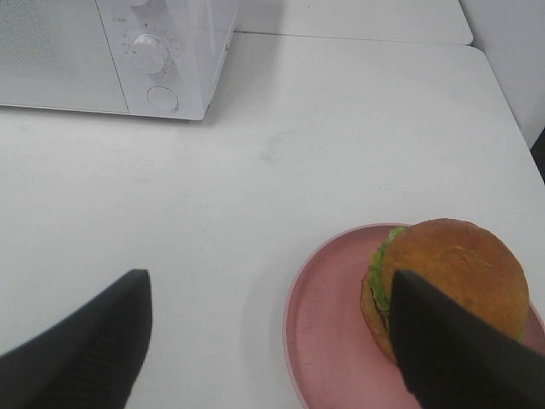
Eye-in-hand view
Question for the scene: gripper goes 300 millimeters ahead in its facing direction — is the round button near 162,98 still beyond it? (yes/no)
Yes
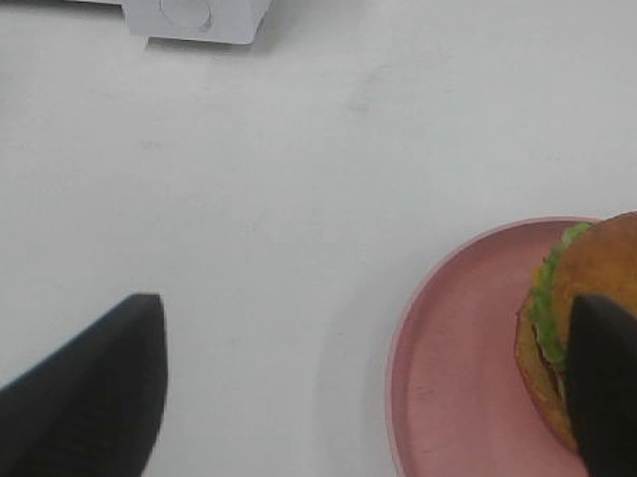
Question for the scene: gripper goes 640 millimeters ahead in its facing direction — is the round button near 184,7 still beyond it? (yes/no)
No
